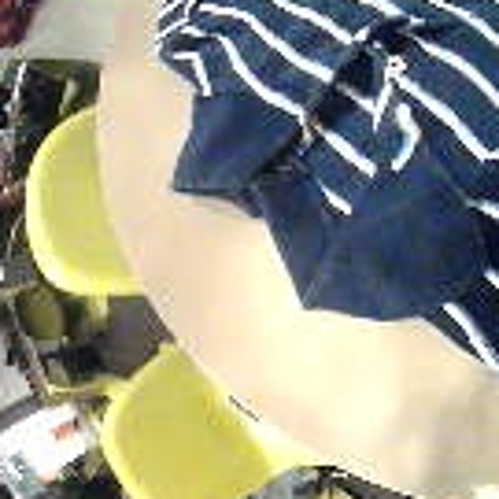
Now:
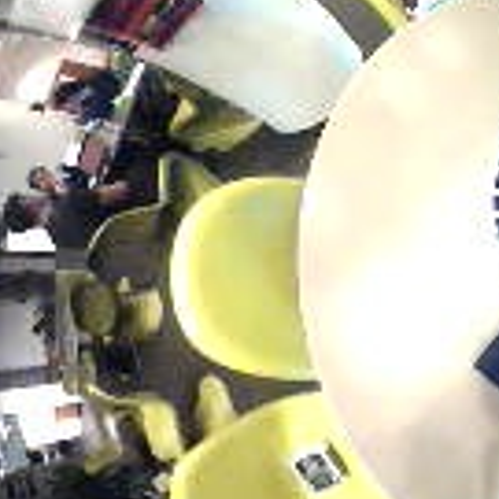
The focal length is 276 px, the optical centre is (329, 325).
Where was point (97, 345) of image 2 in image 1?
[63, 351]
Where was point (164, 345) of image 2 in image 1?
[123, 329]
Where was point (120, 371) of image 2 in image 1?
[93, 370]
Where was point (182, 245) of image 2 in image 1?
[28, 195]
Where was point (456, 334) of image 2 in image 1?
hidden
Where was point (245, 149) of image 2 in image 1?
hidden
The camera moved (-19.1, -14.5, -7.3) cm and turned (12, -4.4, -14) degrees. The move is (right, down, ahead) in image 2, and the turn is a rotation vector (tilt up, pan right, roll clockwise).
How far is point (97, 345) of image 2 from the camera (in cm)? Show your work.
Same point in image 1: (63, 351)
Lens distortion: too large to triangulate
Depth by eye ~ 251.9 cm
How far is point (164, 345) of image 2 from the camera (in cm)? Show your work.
Same point in image 1: (123, 329)
Lens distortion: too large to triangulate
Depth by eye ~ 225.9 cm
